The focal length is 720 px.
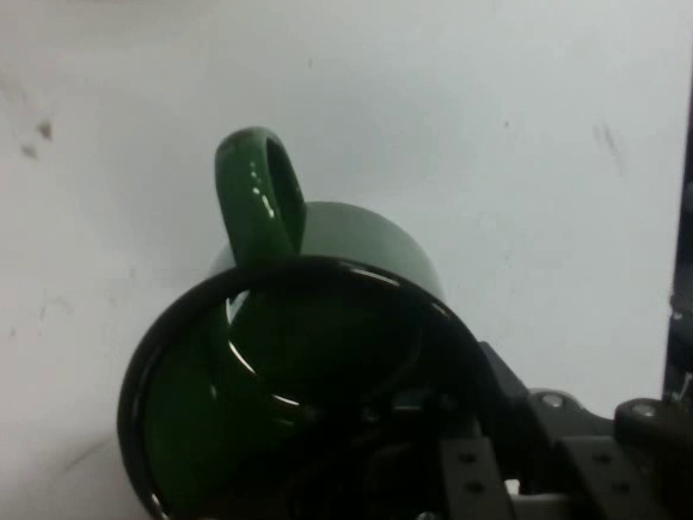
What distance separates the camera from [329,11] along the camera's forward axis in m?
0.305

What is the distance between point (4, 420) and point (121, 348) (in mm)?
59

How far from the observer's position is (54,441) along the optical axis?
1.039 feet

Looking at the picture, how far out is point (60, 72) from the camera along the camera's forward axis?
0.310 meters

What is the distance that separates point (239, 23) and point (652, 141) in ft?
0.595

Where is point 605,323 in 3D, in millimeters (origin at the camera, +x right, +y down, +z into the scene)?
(110, 27, 311)

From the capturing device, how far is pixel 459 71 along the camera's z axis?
0.306 meters

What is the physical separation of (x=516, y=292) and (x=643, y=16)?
12.7cm

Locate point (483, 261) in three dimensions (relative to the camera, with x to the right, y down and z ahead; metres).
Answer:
(0.059, 0.000, 0.311)

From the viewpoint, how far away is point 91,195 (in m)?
0.312

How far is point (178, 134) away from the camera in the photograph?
31.0 centimetres

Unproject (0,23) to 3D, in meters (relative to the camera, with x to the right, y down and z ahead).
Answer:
(-0.148, -0.102, 0.310)

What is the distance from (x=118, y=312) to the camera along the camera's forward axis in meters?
0.314

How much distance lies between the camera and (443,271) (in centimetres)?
31.2

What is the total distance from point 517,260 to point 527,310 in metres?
0.022

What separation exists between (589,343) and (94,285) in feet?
0.702

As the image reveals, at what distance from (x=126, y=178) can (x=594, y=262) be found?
0.204 m

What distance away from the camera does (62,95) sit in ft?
1.017
